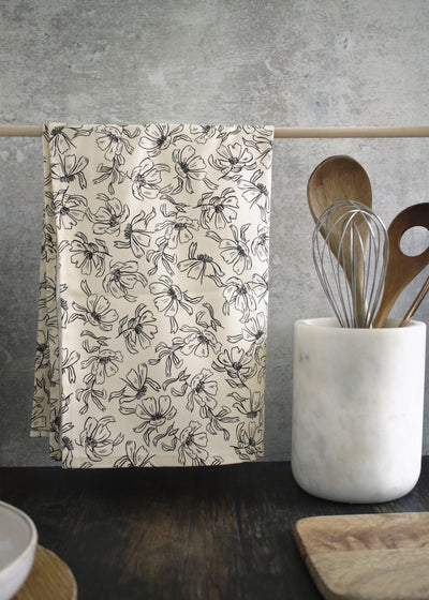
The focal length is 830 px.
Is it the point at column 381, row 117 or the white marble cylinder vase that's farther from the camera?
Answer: the point at column 381, row 117
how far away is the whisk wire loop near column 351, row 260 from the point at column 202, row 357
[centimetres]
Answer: 17.5 cm
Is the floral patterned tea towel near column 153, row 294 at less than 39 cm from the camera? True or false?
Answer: false
